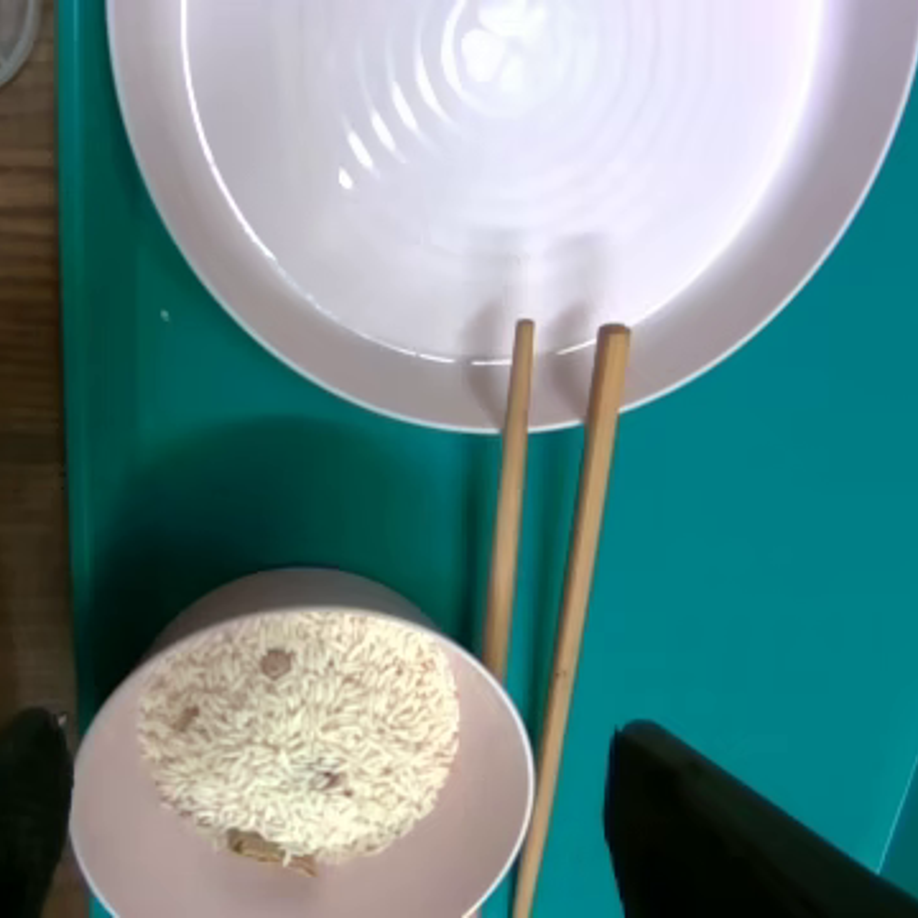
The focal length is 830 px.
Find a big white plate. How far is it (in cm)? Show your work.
Position in the image: (444, 167)
Edges: (161, 215), (852, 215)
Span in pixels = 852 − 161 = 691 px
Real span ≈ 16.7 cm
Depth = focal length × real span / span in pixels = 830 × 16.7 / 691 = 20.1 cm
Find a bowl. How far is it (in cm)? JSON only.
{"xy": [154, 868], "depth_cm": 23.2}
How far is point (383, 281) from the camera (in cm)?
21.2
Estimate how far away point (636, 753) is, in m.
0.09
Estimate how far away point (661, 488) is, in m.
0.24
